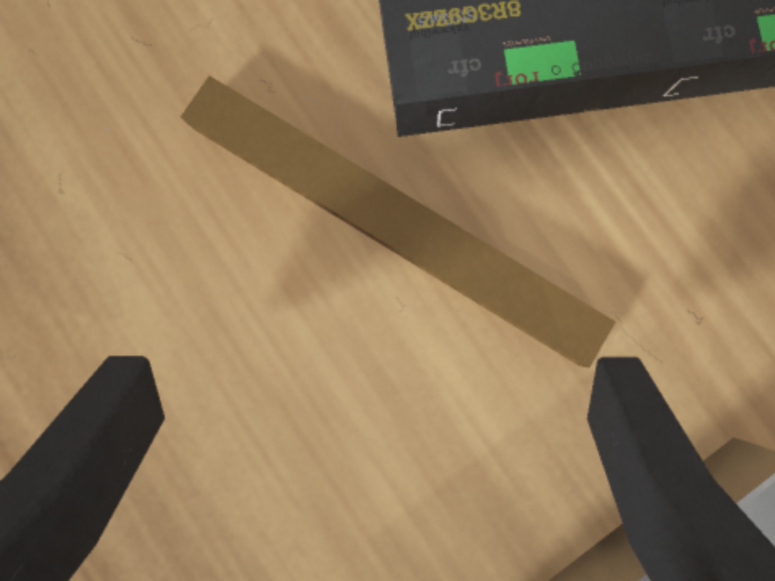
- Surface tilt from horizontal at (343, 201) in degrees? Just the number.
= 0
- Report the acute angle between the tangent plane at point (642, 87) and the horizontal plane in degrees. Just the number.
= 90
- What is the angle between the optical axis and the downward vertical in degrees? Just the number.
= 5
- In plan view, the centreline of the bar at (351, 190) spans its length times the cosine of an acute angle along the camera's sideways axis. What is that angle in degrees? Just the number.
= 32
